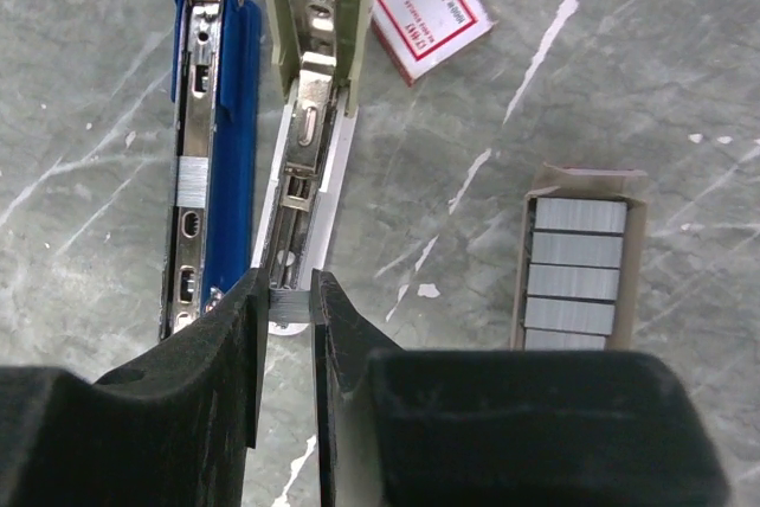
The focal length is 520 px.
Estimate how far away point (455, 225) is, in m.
0.214
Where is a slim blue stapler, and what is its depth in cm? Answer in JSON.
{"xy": [218, 20], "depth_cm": 19.1}
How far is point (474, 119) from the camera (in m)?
0.211
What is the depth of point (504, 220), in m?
0.212
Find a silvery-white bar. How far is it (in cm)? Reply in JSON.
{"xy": [574, 316], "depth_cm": 20.5}
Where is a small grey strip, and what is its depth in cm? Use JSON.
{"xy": [194, 166], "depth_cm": 19.5}
